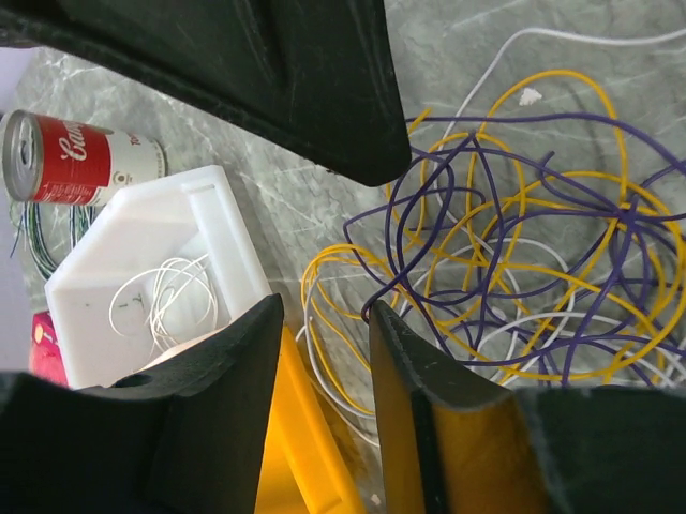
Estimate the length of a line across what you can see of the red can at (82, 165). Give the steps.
True span ≈ 6.2 cm
Endpoints: (80, 205), (86, 124)
Span in the image = √((86 - 80)² + (205 - 124)²) = 81 px
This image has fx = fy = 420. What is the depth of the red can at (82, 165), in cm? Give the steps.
Depth = focal length × true span / span in the image = 420 × 6.2 / 81 = 32.1 cm
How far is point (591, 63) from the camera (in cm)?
18.4
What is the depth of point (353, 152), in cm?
9.5
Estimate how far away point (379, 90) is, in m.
0.089
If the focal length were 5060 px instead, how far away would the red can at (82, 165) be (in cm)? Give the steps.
Depth = focal length × true span / span in the image = 5060 × 6.2 / 81 = 387.3 cm
